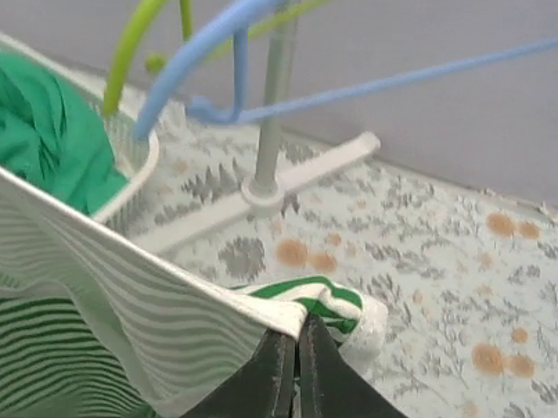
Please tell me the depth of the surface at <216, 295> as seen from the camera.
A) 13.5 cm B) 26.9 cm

A

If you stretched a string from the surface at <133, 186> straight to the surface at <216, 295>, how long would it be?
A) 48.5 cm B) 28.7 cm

A

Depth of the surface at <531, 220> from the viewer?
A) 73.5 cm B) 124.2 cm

A

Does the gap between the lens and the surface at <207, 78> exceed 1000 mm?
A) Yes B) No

B

